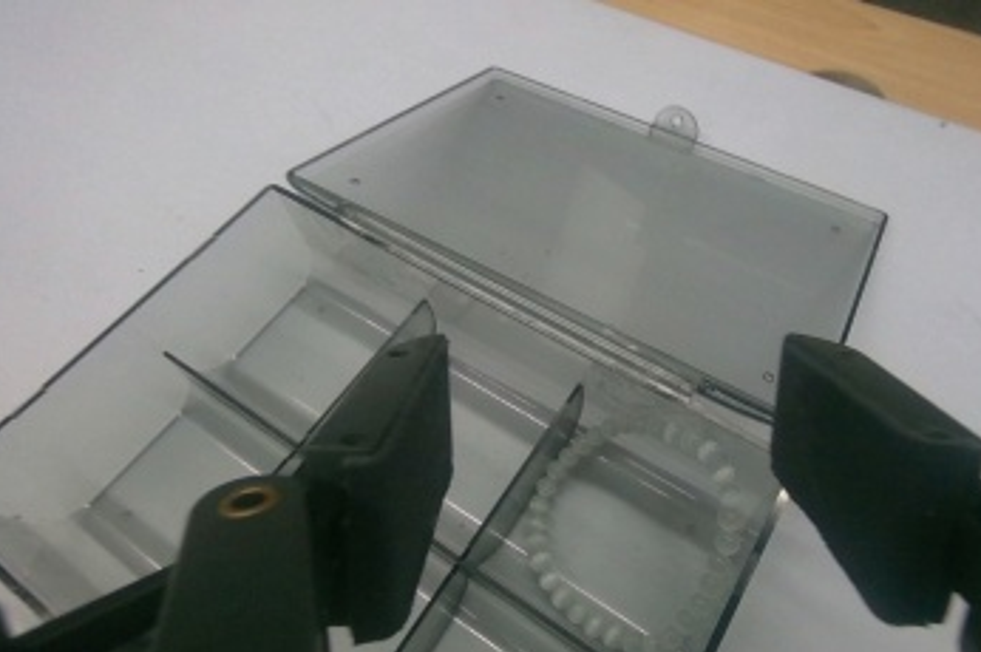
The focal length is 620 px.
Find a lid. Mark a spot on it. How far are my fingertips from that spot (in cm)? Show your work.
Where the fingertips would meet: at (595, 375), depth ~ 11.2 cm
Lid: at (681, 256), depth ~ 23.1 cm
Forward = object depth - fingertip depth = 23.1 - 11.2 = 11.9 cm
Right of the fingertips ~ 4.2 cm
Down from the fingertips ~ -3.8 cm
Straight-line distance = sqrt(forward**2 + right**2 + down**2) = sqrt(11.9**2 + 4.2**2 + (-3.8)**2) = 13.2 cm
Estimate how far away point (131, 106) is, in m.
0.30
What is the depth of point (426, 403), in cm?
8.3
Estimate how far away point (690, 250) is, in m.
0.23
